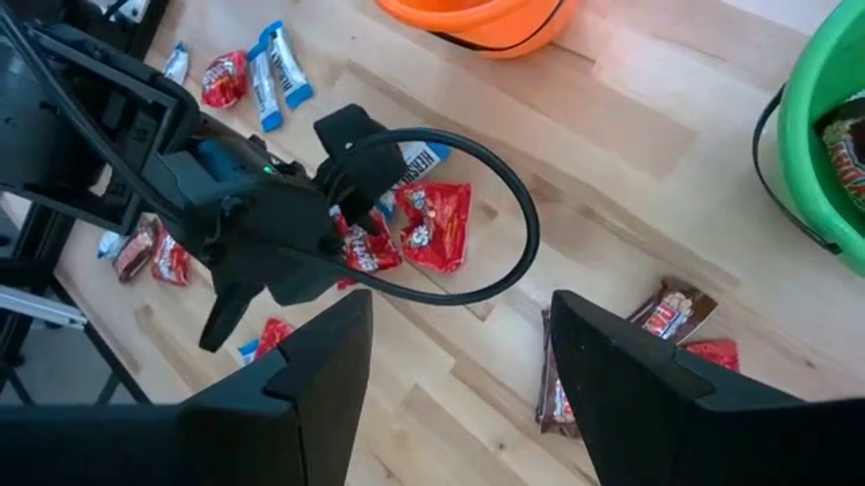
What horizontal direction, left or right, takes the red packet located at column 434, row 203 to the dark brown candy bar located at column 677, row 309 in this picture?
[A] right
[B] left
[A]

To keep away from the green basket located at column 821, row 74, should the gripper head left or head right?
[A] left
[B] right
[A]

When the green basket located at column 821, row 74 is moved over to the dark brown candy bar, does it end up farther from the camera or closer to it?
[A] closer
[B] farther
[B]

